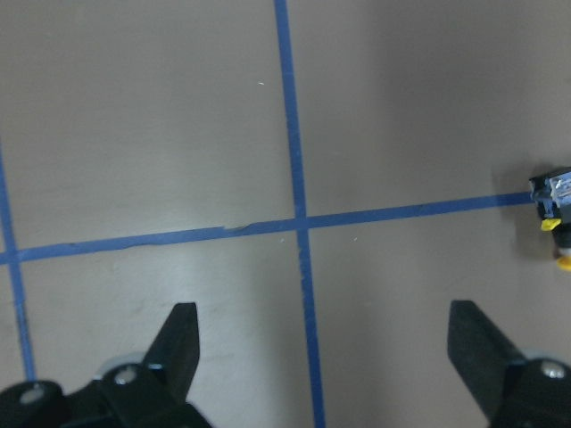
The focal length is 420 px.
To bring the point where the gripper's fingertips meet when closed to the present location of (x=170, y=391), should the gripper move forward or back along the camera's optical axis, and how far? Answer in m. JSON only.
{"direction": "back", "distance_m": 0.049}

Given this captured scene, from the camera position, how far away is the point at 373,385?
35.9cm

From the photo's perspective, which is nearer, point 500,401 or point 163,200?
point 500,401

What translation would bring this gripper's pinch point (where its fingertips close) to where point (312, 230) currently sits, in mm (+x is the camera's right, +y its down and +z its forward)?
(5, -24, 186)

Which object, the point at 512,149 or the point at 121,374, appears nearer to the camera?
the point at 121,374

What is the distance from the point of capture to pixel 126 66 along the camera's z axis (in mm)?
330

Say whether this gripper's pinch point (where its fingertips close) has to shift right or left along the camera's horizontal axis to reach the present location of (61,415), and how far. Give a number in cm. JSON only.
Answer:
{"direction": "left", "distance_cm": 6.4}

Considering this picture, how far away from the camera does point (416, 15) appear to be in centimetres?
33.2

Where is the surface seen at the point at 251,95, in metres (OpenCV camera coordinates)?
(-0.033, -0.094, 0.334)

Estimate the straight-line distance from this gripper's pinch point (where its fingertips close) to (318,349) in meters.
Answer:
0.211

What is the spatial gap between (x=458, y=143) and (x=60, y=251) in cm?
33.9

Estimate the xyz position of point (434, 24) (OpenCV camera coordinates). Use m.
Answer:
(0.114, -0.151, 0.333)

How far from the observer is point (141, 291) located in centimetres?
34.7

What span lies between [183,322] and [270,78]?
0.249 meters

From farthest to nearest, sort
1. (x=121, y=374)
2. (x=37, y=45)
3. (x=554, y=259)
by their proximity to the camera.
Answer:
(x=554, y=259)
(x=37, y=45)
(x=121, y=374)

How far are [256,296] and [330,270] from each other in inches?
2.58

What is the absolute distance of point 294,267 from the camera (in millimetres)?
348

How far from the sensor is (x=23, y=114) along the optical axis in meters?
0.332

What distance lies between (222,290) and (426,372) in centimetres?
18.8

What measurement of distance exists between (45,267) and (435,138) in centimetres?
33.8

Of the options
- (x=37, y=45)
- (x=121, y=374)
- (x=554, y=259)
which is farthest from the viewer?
(x=554, y=259)

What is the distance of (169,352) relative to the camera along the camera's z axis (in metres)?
0.113

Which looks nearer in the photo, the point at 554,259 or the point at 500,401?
the point at 500,401

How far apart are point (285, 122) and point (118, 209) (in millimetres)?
153

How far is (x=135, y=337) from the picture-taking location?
1.148 feet

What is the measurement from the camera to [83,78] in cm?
33.0

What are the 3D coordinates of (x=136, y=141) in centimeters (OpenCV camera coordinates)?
(-12.5, -5.8, 33.6)
